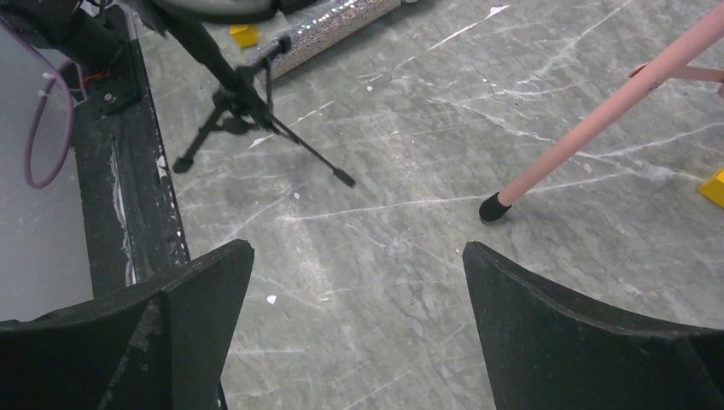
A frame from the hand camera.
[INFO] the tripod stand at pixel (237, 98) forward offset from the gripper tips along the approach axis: 18 cm
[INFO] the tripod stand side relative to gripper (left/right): left
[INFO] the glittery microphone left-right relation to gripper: left
